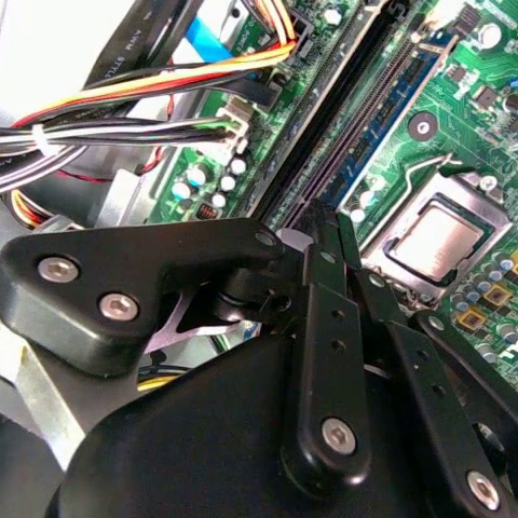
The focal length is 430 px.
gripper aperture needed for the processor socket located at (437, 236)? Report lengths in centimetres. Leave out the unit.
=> 5.5
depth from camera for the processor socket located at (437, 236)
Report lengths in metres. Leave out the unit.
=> 0.193
